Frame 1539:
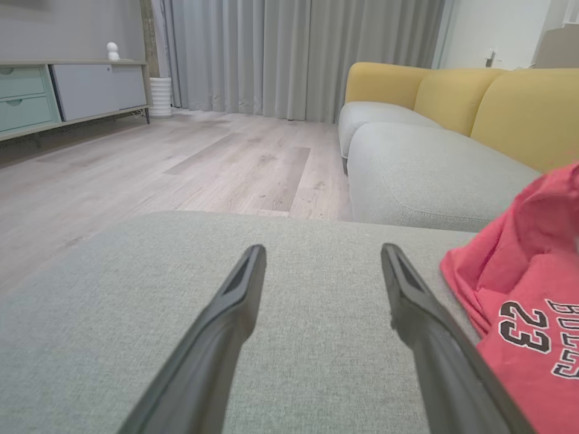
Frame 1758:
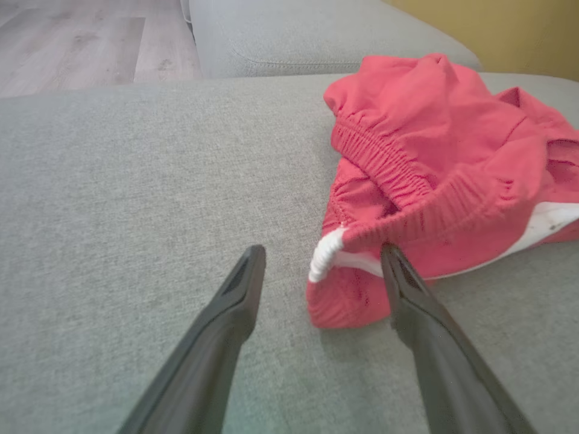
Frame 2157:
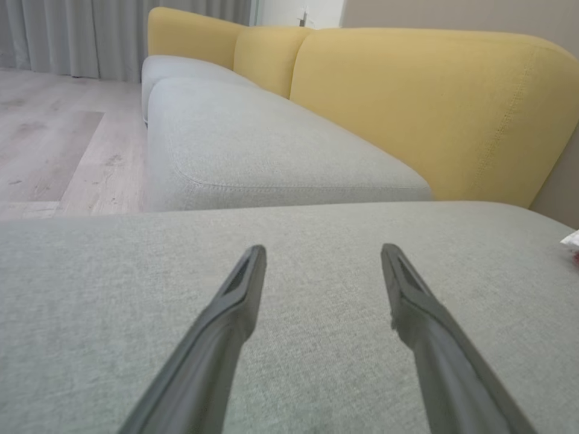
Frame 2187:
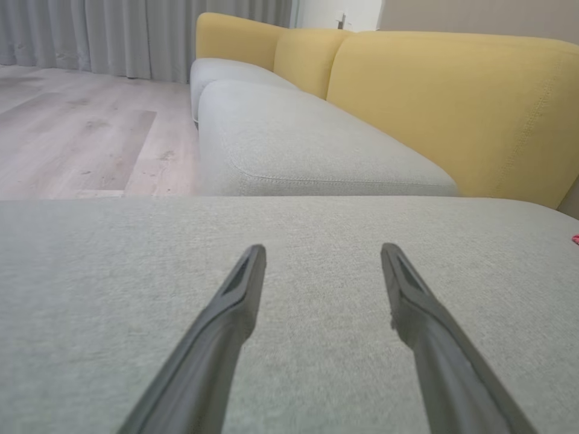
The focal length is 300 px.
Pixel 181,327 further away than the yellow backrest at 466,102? no
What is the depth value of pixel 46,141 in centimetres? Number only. 137.0
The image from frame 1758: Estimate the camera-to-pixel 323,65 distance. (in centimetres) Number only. 50.2
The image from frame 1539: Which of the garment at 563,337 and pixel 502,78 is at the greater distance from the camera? pixel 502,78
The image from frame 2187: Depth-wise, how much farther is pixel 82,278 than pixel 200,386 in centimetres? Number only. 14.2
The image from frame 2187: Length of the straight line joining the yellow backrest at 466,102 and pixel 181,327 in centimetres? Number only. 82.1
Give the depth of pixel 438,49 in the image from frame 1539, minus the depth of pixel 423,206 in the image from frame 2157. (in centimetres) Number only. 255.8
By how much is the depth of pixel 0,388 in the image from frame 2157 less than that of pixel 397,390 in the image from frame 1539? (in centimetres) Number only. 6.6
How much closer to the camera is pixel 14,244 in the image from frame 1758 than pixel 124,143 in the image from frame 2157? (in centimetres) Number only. 133.0
